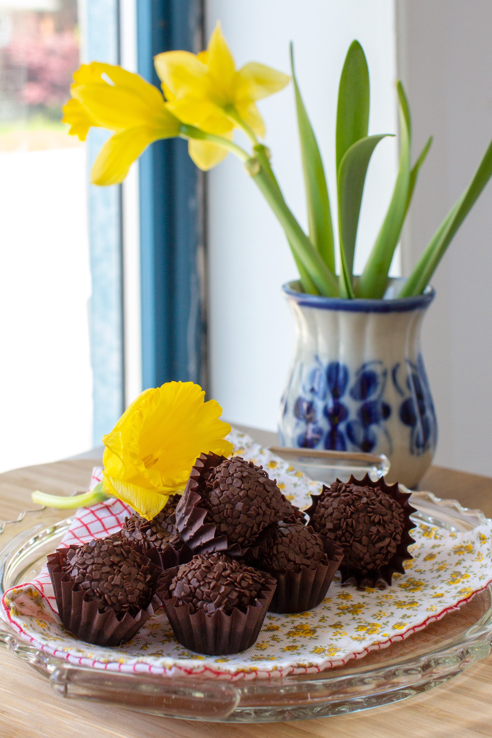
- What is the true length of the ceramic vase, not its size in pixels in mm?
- 115mm or so.
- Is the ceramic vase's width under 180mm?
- Yep.
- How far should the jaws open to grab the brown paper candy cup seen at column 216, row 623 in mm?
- Roughly 32mm.
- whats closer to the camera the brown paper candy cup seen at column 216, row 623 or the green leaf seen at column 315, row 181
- The closer one is the brown paper candy cup.
